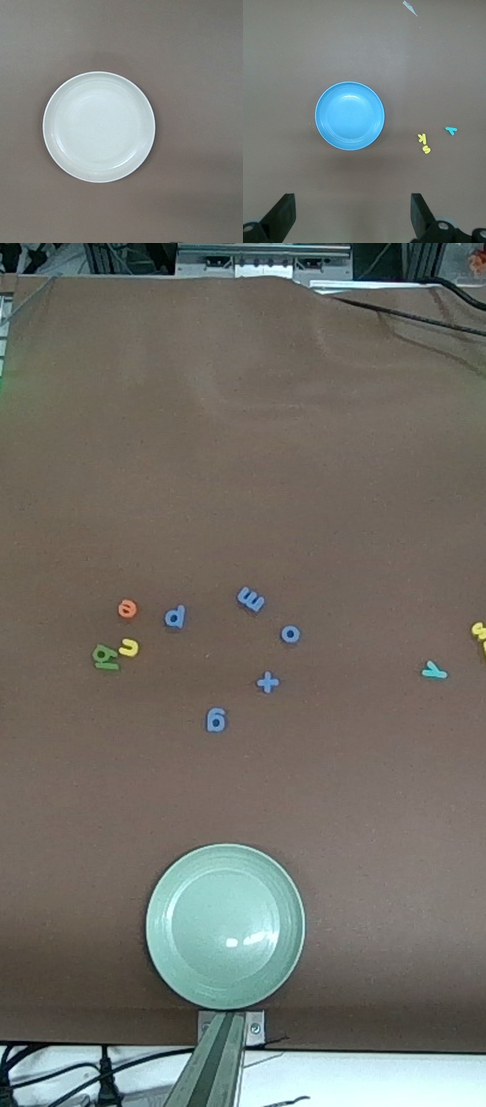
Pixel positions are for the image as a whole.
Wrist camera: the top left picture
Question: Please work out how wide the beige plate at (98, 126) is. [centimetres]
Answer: ~19.9 cm

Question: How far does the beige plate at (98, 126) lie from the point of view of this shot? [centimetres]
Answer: ~53.8 cm

